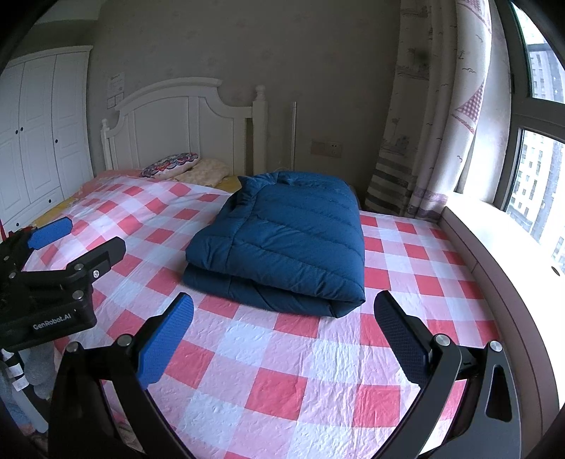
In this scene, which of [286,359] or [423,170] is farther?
[423,170]

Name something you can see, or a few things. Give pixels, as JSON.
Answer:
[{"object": "white wardrobe", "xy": [39, 130]}, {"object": "curtain", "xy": [431, 123]}, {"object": "window ledge", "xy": [501, 246]}]

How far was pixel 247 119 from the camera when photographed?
115.7 cm

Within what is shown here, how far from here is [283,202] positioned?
1.036ft

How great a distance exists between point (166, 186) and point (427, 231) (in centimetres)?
77.8

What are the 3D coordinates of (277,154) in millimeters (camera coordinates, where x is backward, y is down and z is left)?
(-1238, -465, 40)

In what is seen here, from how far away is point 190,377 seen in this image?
7.04 inches

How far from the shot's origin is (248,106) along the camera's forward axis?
111.6 centimetres

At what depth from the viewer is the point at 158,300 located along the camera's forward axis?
272mm

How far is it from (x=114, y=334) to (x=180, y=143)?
1391 mm

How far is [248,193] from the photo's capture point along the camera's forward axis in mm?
347

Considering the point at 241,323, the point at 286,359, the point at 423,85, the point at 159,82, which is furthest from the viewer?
the point at 159,82

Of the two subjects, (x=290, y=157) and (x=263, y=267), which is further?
(x=290, y=157)

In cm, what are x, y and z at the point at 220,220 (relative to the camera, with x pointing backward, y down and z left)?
(-29.9, -1.8, 8.9)

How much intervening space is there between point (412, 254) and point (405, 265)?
51 mm

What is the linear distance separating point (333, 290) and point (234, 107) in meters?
1.257

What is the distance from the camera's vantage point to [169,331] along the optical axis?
7.6 centimetres

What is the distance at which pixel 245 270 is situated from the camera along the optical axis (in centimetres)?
23.7
